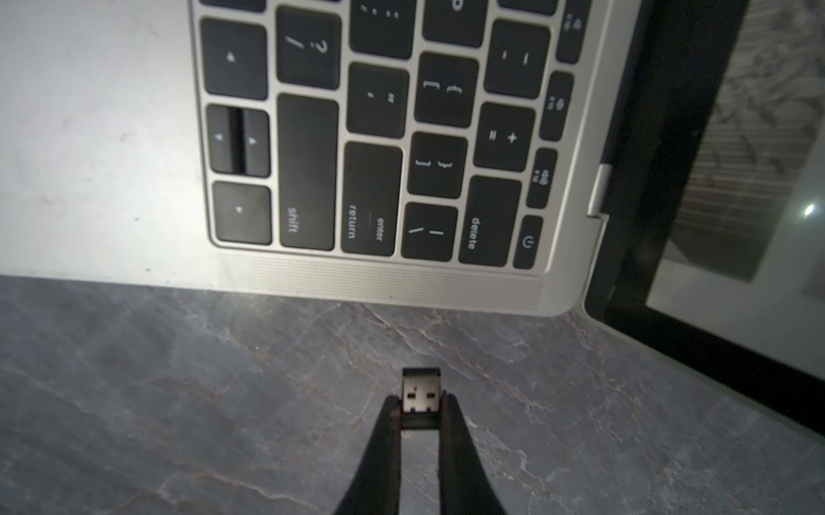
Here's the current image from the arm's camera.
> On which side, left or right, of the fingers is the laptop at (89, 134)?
Left.
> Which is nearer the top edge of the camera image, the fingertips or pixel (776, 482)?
The fingertips.
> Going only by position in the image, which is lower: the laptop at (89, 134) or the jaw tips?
The jaw tips.
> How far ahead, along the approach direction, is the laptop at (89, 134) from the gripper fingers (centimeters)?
1.5 cm.
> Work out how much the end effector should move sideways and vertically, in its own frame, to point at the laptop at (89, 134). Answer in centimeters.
Left by 8.4 cm, up by 8.0 cm.
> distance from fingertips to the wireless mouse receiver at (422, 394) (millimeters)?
10 mm.
